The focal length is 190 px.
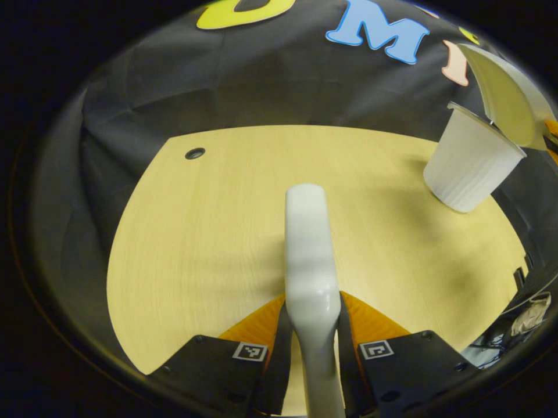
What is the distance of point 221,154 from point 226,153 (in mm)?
16

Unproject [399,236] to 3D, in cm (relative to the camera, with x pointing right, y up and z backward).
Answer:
(22.0, -5.8, -28.7)

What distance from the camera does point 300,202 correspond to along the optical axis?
15.0 cm

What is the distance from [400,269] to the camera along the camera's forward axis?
0.799 ft

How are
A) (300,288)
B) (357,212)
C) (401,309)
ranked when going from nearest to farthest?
(300,288), (401,309), (357,212)

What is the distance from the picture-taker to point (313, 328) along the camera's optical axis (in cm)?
9.5

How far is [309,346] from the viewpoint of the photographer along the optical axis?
90mm

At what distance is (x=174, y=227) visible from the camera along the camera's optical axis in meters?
0.306

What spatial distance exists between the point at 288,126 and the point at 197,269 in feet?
1.804

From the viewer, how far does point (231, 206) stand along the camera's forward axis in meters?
0.336

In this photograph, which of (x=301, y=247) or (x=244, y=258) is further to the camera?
(x=244, y=258)

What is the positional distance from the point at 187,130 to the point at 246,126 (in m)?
0.225

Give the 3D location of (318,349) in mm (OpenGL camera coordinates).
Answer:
(20, -106, -87)

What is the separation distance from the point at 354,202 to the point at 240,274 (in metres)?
0.256

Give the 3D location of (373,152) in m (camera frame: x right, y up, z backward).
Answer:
(0.270, 0.193, -0.471)

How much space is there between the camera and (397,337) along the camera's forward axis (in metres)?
0.055

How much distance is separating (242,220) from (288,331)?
245 millimetres

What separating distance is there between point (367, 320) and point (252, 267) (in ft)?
0.642

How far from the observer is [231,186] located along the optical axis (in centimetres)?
37.1

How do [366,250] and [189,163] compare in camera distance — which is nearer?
[366,250]

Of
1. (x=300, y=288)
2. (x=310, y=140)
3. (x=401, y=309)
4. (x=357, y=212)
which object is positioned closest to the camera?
(x=300, y=288)

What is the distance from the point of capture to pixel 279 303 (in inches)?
4.88
